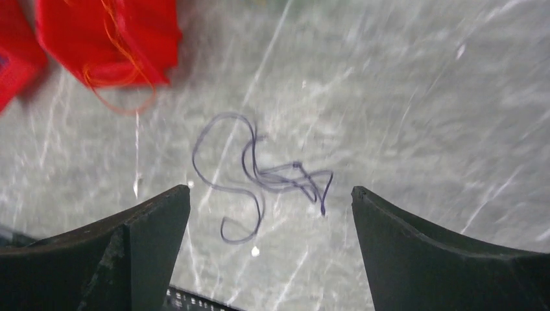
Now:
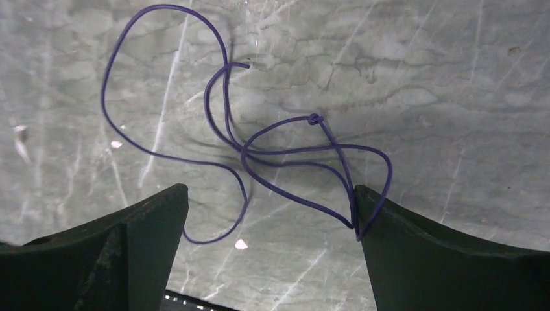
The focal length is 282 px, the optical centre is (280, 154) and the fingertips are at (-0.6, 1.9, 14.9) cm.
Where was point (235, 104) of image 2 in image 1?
[258, 159]
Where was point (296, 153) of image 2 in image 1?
[288, 185]
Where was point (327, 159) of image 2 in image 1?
[304, 186]
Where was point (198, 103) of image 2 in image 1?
[238, 158]
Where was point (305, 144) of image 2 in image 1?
[293, 178]
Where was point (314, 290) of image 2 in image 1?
[302, 288]
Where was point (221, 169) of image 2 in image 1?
[247, 196]
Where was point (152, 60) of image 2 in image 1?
[219, 138]
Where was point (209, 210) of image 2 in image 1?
[237, 226]
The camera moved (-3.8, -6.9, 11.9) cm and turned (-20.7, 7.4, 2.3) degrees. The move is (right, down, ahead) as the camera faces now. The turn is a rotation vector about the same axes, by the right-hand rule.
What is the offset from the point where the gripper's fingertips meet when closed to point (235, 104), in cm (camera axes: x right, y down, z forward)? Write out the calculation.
Same point in image 1: (258, 159)
Lens distortion: small
Without the rotation = (258, 159) rotated by (20.7, -7.4, -2.3) degrees = (216, 54)
Disparity in y = 54 - 104 = -50 px
Pixels from centre = 54 - 154 = -100 px
Depth = (focal length * move down - pixels from centre * move ahead) / disparity = (282 * (-6.9) - (-100) * 11.9) / (-50) = (-1945.8 - (-1190)) / (-50) = -755.8 / (-50) = 15.1 cm
Right of the camera = (x - centre x) * depth / focal length = (235 - 280) * 15.1 / 282 = -2.4 cm
Down from the camera = (y - centre y) * depth / focal length = (104 - 154) * 15.1 / 282 = -2.7 cm
From the fingertips = (right, down, depth) - fingertips = (-2.4, -2.7, 15.1) - (-0.6, 1.9, 14.9) = (-1.8, -4.6, 0.2) cm
Between the fingers? no
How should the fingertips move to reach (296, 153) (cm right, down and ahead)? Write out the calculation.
Same point in image 1: (288, 185)
Lens distortion: small
Without the rotation = (288, 185) rotated by (20.7, -7.4, -2.3) degrees = (250, 82)
Disparity in y = 82 - 153 = -71 px
Pixels from centre = 82 - 154 = -72 px
Depth = (focal length * move down - pixels from centre * move ahead) / disparity = (282 * (-6.9) - (-72) * 11.9) / (-71) = (-1945.8 - (-856.8)) / (-71) = -1089 / (-71) = 15.3 cm
Right of the camera = (x - centre x) * depth / focal length = (296 - 280) * 15.3 / 282 = 0.9 cm
Down from the camera = (y - centre y) * depth / focal length = (153 - 154) * 15.3 / 282 = -0.1 cm
From the fingertips = (right, down, depth) - fingertips = (0.9, -0.1, 15.3) - (-0.6, 1.9, 14.9) = (1.5, -2.0, 0.4) cm
Between the fingers? no
